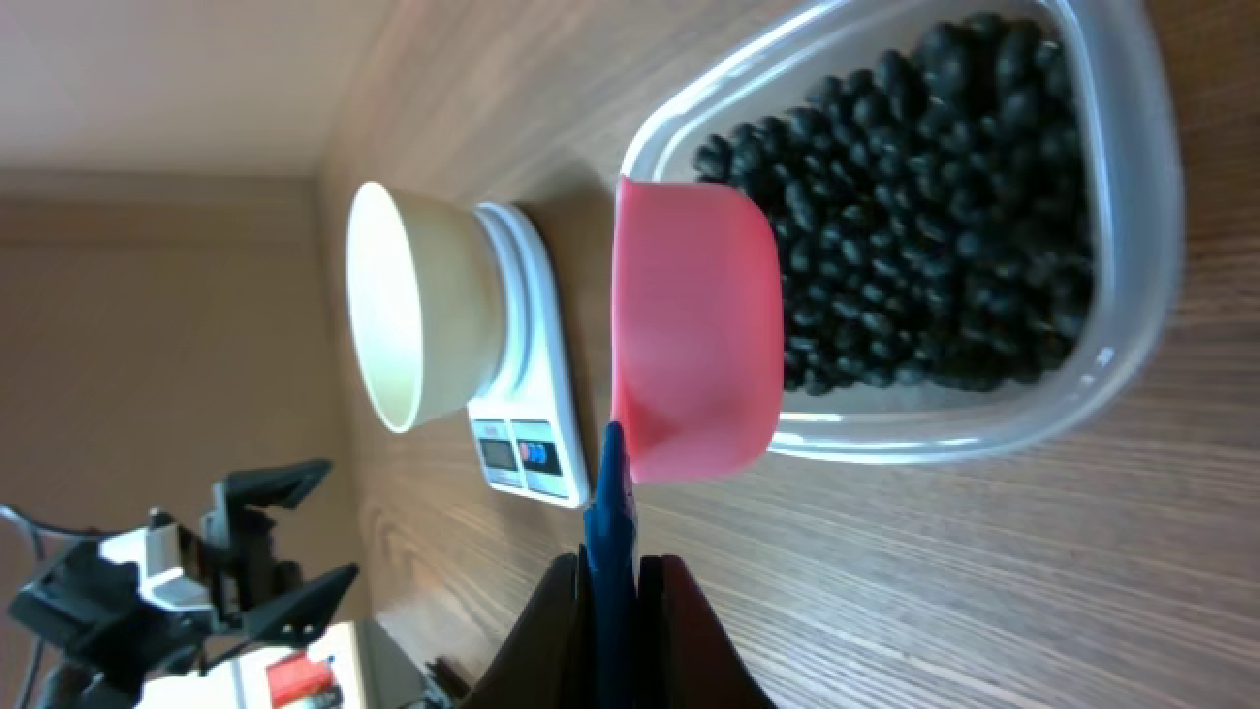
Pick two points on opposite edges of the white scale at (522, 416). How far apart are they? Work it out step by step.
Real size ≈ 21.5 cm
Opposite edges: (488, 203), (536, 498)
Size in the image = √((536 - 488)² + (498 - 203)²) = 299 px
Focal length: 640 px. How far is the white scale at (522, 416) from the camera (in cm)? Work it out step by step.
Distance from the camera = focal length × real size / size in the image = 640 × 21.5 / 299 = 46.0 cm
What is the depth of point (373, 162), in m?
0.77
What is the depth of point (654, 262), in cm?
13.1
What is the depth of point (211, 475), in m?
1.03
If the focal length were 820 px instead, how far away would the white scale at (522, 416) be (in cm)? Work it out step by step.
Distance from the camera = focal length × real size / size in the image = 820 × 21.5 / 299 = 59.0 cm
